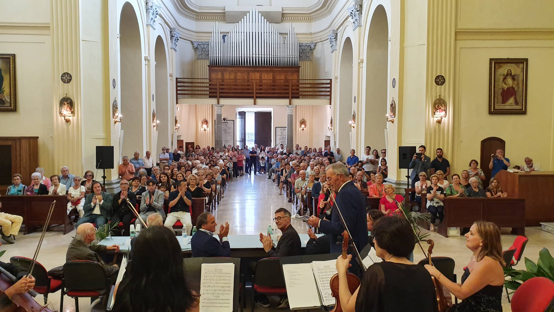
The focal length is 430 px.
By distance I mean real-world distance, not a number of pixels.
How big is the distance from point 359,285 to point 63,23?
965cm

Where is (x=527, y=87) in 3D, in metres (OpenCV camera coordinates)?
(6.08, -1.67, 10.49)

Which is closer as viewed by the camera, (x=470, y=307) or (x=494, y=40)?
(x=470, y=307)

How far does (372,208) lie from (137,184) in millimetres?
4839

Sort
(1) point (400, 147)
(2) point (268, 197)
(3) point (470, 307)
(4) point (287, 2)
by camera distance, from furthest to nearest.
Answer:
(4) point (287, 2)
(2) point (268, 197)
(1) point (400, 147)
(3) point (470, 307)

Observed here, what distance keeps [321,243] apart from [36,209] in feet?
21.1

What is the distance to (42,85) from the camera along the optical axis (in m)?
10.1

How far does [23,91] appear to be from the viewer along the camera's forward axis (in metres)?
10.1

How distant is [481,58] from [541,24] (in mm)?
1592

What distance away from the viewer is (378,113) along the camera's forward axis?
1480cm

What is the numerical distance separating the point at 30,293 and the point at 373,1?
12.8m

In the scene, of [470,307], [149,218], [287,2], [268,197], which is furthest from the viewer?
[287,2]

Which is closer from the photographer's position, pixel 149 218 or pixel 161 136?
pixel 149 218

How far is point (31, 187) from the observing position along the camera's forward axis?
8.84 metres

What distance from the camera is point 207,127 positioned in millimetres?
24234

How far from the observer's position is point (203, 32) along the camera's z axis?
75.8ft

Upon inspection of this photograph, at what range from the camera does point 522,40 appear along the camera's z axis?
412 inches

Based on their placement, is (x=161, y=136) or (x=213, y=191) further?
(x=161, y=136)

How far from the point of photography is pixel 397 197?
8344mm

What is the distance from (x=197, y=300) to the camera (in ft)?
6.90

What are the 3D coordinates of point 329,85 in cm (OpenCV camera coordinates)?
(268, -355, 2184)

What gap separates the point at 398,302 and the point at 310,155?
16998 millimetres

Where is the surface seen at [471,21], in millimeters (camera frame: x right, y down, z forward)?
(4715, -3240, 10438)
